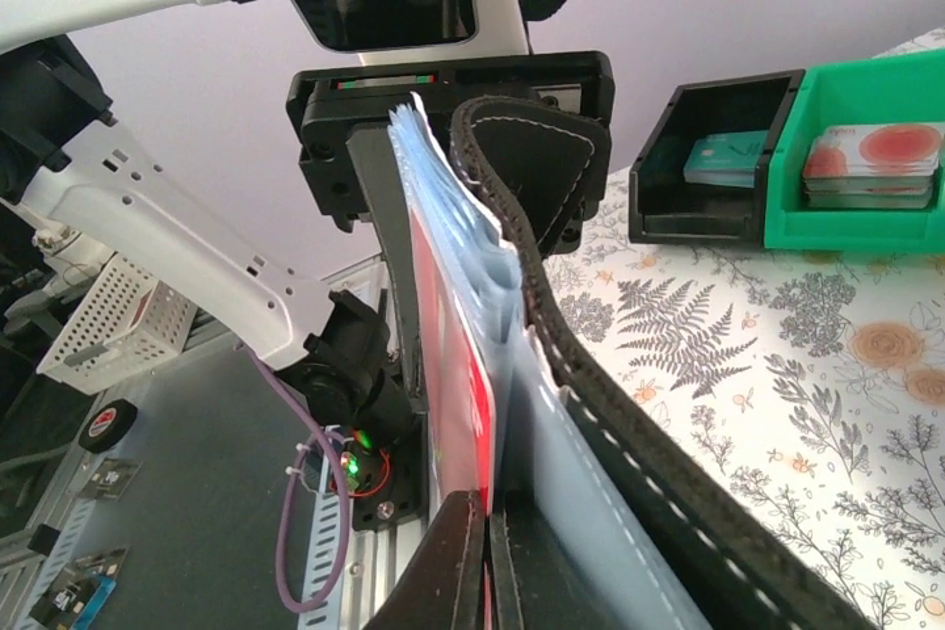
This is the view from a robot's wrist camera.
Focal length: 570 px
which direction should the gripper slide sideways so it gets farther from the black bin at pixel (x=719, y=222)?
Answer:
left
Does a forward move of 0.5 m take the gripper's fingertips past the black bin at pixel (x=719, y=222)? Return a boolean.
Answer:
true
